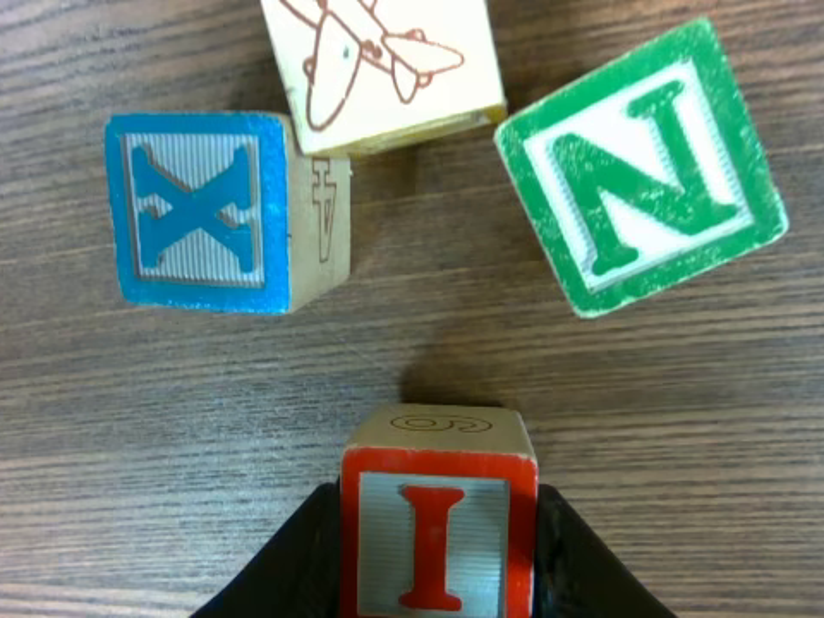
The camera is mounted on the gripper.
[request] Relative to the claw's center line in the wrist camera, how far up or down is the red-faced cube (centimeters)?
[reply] 1.5 cm up
